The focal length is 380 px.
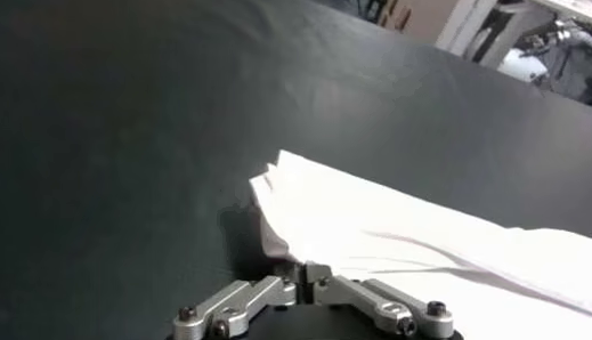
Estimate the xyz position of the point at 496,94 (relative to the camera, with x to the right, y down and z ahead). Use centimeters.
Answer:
(26.4, -9.9, 49.9)

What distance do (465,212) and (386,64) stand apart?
0.718 ft

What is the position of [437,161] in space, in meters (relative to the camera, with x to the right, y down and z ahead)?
(0.133, -0.008, 0.355)

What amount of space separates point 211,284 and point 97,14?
0.964 feet

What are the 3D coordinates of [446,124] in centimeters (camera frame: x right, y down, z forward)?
(16.2, -4.8, 40.7)

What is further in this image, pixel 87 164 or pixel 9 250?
pixel 87 164

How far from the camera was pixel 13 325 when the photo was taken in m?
0.168

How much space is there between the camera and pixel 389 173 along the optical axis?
321mm

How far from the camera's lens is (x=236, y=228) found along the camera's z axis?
0.242 metres

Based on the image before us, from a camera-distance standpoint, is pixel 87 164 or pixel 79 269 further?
pixel 87 164

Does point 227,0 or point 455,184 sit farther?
point 227,0

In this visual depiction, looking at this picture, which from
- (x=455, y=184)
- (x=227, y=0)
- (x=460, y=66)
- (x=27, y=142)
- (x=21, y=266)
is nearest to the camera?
(x=21, y=266)

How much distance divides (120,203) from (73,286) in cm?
5.7

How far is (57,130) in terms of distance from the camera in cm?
25.0

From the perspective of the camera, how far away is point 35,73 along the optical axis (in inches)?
11.01

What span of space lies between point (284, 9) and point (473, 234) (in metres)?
0.349

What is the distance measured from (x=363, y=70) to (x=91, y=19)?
0.925 ft

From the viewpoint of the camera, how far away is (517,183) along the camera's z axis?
1.217 feet

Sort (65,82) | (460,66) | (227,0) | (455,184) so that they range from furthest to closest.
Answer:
(460,66) → (227,0) → (455,184) → (65,82)

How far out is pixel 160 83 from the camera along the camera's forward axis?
0.314 metres

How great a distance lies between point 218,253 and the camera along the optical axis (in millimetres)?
224

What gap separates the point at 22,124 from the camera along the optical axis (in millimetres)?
245

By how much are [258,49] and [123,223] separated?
245 millimetres
